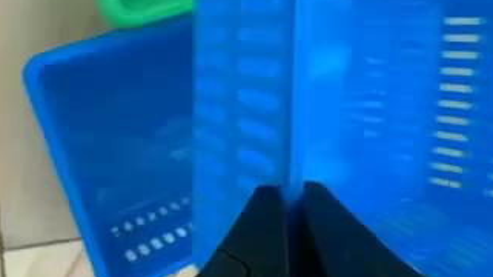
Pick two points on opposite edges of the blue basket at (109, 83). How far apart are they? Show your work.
Actual size ≈ 12.8 cm
Edges: (103, 36), (172, 271)
Size in the image = √((172 − 103)² + (271 − 36)²) = 245 px
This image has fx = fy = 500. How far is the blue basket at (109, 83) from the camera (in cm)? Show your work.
Depth = focal length × actual size / size in the image = 500 × 12.8 / 245 = 26.1 cm
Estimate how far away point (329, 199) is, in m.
0.09
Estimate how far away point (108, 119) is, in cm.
28.9
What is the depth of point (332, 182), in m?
0.21
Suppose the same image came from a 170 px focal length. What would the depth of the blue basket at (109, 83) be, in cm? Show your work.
Depth = focal length × actual size / size in the image = 170 × 12.8 / 245 = 8.9 cm
